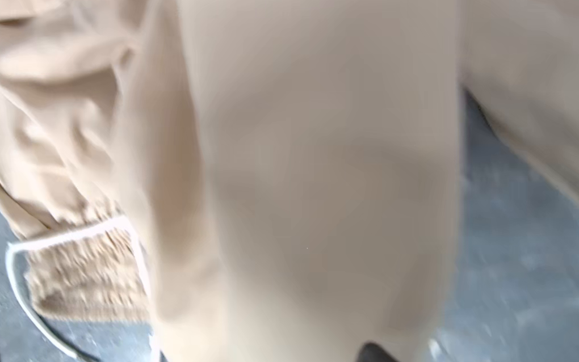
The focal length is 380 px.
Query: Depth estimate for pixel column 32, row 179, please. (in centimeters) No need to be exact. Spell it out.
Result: twenty-three centimetres
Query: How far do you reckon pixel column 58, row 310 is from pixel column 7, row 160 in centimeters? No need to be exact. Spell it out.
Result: eleven centimetres
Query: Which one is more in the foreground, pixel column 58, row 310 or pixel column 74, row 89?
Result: pixel column 74, row 89
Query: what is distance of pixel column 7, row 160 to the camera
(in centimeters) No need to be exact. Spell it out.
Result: twenty-four centimetres
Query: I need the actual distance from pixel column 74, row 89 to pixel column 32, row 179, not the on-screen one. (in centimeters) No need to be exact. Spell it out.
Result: seven centimetres
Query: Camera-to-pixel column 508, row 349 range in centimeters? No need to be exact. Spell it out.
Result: twenty-three centimetres
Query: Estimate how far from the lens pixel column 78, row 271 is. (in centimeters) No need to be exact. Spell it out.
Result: twenty-five centimetres
